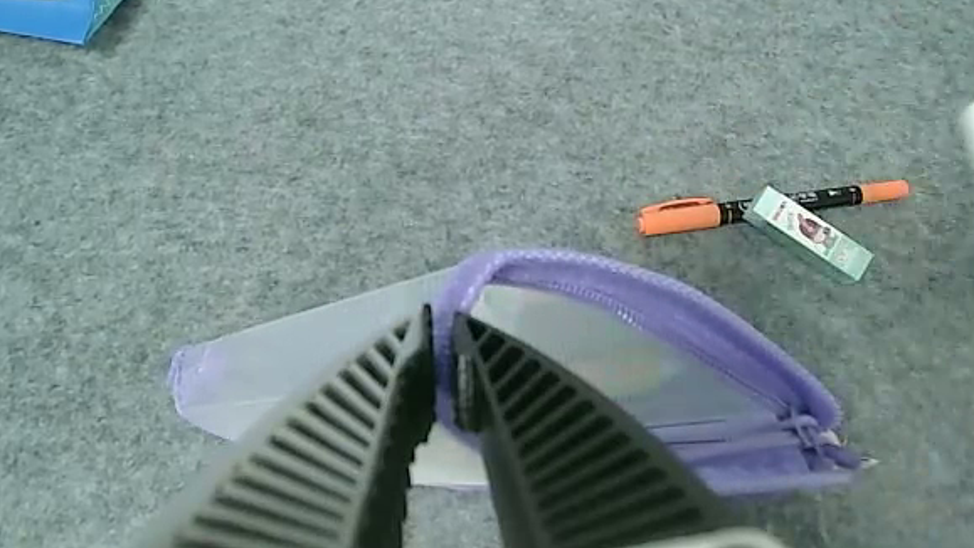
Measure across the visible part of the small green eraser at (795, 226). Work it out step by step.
Real size ≈ 5.7 cm
Opposite edges: (752, 200), (865, 270)
Apparent size = √((865 − 752)² + (270 − 200)²) = 133 px
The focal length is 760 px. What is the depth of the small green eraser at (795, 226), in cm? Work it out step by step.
Distance = focal length × real size / apparent size = 760 × 5.7 / 133 = 32.6 cm
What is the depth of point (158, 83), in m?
0.329
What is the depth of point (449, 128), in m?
0.337
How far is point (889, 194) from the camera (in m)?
0.336
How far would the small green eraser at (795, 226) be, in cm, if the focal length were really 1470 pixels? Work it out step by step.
Distance = focal length × real size / apparent size = 1470 × 5.7 / 133 = 63.0 cm
